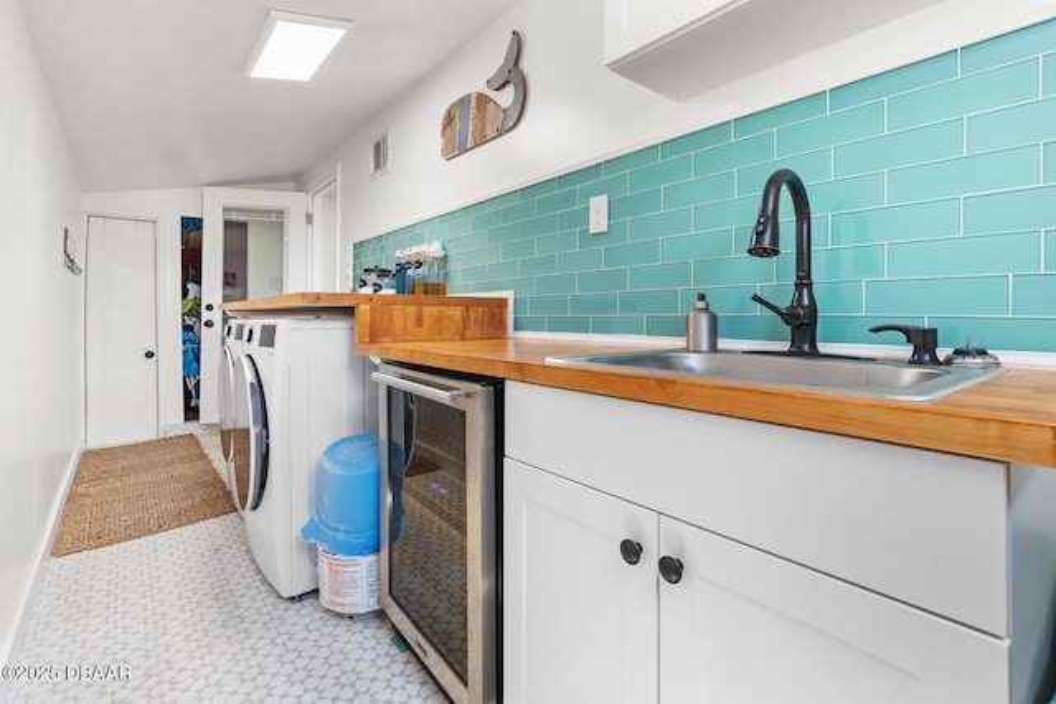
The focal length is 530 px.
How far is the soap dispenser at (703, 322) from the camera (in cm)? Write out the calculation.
Endpoints: (702, 292), (702, 352)
True size ≈ 14.4 cm
Size in the image = 352 - 292 = 60 px
Depth = focal length × true size / size in the image = 530 × 14.4 / 60 = 127.2 cm
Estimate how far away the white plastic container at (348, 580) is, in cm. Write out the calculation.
Endpoints: (349, 555), (349, 615)
True size ≈ 18.9 cm
Size in the image = 615 - 555 = 60 px
Depth = focal length × true size / size in the image = 530 × 18.9 / 60 = 166.9 cm
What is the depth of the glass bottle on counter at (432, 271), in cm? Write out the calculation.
Endpoints: (433, 242), (431, 295)
True size ≈ 26.0 cm
Size in the image = √((433 - 431)² + (295 - 242)²) = 53 px
Depth = focal length × true size / size in the image = 530 × 26.0 / 53 = 260.0 cm
